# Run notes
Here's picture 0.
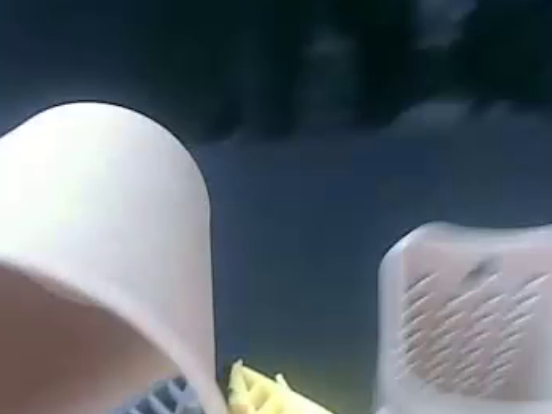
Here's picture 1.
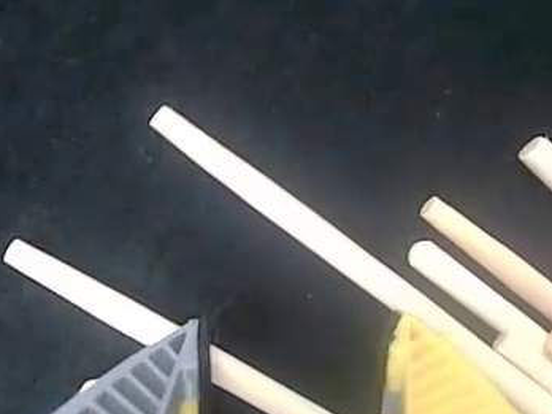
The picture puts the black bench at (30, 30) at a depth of 4.9 inches.
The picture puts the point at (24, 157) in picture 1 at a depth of 4.9 inches.
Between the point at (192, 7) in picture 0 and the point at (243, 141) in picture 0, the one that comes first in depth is the point at (243, 141) in picture 0.
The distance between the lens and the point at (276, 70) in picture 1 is 5.0 inches.
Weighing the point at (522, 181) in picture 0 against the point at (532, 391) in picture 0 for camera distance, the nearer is the point at (532, 391) in picture 0.
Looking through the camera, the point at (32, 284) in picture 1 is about 5.0 inches away.
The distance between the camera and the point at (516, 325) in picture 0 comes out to 13.7 inches.
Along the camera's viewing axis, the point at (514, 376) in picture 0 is 14.9 inches out.
